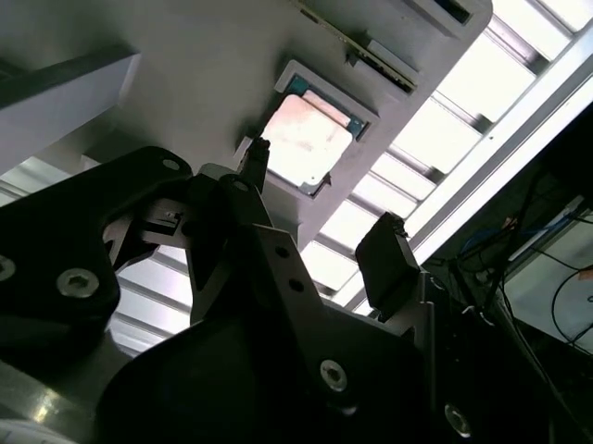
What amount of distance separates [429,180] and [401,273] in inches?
5.16

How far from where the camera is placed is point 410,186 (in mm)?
239

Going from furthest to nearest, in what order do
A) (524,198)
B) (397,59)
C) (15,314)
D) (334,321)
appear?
(524,198), (397,59), (334,321), (15,314)

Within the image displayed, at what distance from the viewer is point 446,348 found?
84 millimetres

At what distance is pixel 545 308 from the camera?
4.160 ft

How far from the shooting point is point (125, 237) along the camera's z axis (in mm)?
97

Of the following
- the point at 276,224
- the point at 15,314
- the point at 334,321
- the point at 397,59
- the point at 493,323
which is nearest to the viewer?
the point at 15,314

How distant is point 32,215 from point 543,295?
1.482 m

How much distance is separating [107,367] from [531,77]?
0.778 ft

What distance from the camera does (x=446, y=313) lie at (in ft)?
0.329

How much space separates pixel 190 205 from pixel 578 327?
1.668 m

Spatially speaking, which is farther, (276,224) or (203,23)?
(276,224)

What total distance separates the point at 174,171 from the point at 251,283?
0.042 meters

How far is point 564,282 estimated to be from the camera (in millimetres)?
1194

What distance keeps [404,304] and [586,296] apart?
58.61 inches

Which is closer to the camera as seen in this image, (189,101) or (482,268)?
(189,101)

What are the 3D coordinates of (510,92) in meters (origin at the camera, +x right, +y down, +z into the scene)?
(0.122, -0.072, 0.205)

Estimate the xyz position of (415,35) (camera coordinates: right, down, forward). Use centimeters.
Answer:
(6.1, -9.3, 18.3)

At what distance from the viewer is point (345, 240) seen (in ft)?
0.866

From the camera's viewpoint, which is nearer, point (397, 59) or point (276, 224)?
point (397, 59)

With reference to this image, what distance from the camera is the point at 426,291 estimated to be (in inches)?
4.23

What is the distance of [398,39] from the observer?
18.4 centimetres

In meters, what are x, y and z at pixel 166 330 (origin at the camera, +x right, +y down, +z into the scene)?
(-0.112, 0.097, 0.320)
